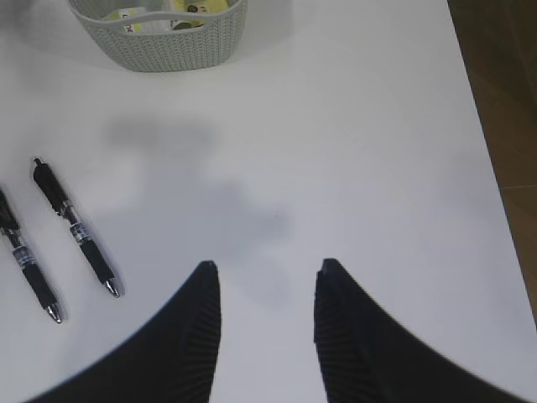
**The black pen at pixel (x=45, y=180) closer than 40 centimetres to the fingertips?**
yes

**The basket at pixel (x=207, y=45) closer than 20 centimetres to the fingertips?**
no

